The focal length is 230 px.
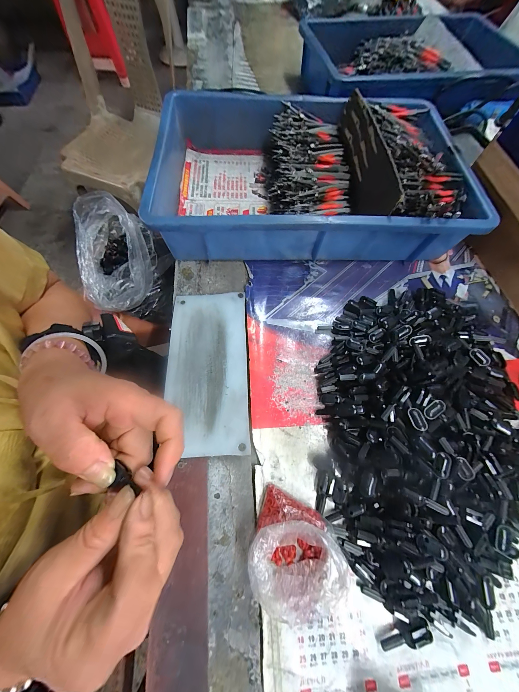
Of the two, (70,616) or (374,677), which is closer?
(70,616)

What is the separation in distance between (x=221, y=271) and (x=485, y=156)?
0.41 m

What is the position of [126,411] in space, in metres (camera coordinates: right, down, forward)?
(-0.090, 0.044, 0.153)

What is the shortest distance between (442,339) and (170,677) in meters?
0.41

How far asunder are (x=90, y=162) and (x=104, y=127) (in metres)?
0.19

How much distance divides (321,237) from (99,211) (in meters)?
0.46

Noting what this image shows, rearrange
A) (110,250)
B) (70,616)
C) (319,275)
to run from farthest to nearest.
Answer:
(110,250) → (319,275) → (70,616)

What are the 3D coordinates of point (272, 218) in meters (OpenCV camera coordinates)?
(0.015, -0.148, 0.261)

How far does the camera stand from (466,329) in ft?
0.95

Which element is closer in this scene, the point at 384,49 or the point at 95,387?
the point at 95,387

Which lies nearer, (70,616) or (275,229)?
(70,616)

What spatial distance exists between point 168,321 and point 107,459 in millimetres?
384

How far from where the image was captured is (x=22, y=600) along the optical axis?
0.12m

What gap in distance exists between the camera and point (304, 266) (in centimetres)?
34.3

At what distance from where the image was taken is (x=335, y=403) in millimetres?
253

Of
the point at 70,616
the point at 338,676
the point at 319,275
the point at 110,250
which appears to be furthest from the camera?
the point at 110,250

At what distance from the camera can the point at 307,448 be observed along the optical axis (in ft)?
0.81

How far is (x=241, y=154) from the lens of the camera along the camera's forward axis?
1.399 ft

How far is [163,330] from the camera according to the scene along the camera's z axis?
496 mm

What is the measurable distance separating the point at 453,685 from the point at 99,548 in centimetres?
30.6

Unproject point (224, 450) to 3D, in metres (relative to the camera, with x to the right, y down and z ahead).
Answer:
(-0.037, 0.109, 0.237)

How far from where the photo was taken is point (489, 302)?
0.33 meters

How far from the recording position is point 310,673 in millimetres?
184
